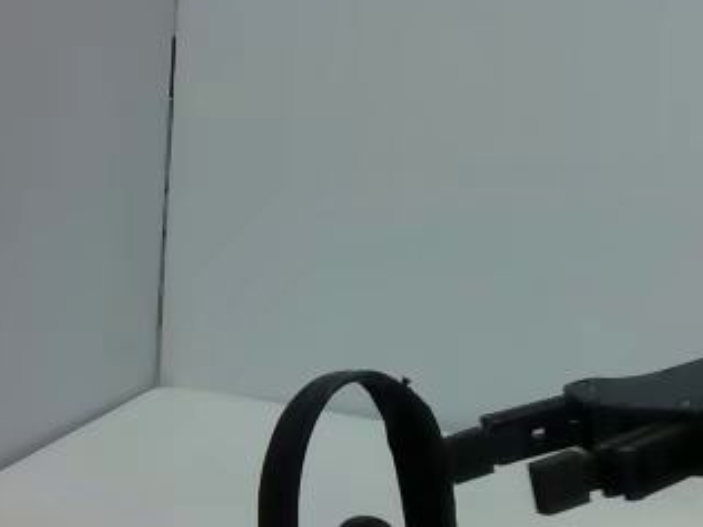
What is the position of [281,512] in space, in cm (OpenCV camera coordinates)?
(-2.1, 7.5, 40.3)

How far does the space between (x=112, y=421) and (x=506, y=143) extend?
0.307 metres

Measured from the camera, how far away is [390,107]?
879 millimetres

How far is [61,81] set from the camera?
2.532 feet

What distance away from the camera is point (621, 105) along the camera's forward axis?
2.745ft

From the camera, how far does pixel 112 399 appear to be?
893 millimetres

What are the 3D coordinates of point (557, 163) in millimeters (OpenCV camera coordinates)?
(128, -62, 854)

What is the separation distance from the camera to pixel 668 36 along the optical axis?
822 mm

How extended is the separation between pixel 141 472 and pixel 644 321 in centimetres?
32.5

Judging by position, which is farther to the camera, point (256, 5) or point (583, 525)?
point (256, 5)

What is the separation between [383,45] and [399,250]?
13.3 cm

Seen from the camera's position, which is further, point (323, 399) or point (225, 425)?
point (225, 425)

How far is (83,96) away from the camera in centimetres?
80.0

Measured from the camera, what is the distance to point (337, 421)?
0.899 meters

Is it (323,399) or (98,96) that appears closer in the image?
(323,399)

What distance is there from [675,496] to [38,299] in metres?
0.389

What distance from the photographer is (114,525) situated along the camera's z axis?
2.285 ft
